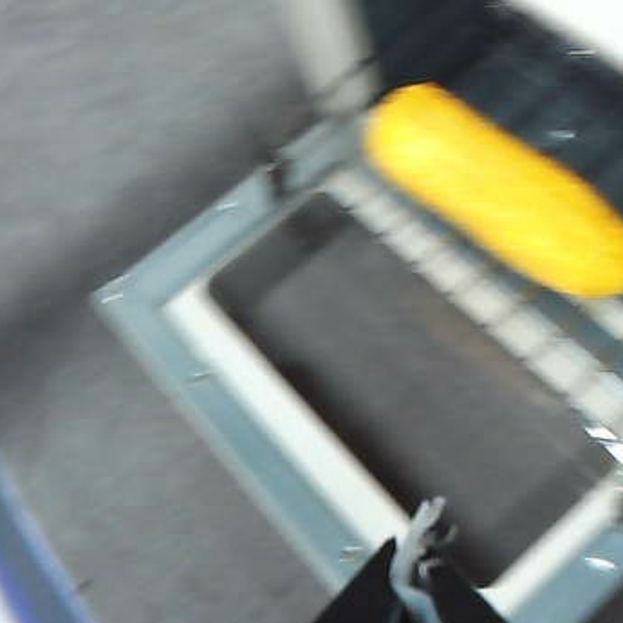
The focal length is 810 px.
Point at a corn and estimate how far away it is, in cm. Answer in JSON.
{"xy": [508, 195], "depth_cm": 32.6}
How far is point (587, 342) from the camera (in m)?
0.398
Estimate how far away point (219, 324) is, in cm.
42.2
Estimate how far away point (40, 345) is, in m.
0.482
